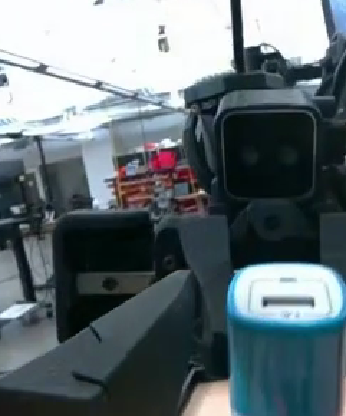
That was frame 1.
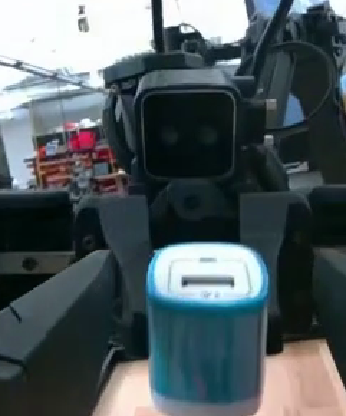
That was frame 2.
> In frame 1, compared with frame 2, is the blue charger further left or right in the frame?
right
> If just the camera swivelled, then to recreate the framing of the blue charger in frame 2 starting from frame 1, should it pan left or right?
right
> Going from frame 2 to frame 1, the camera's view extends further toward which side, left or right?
left
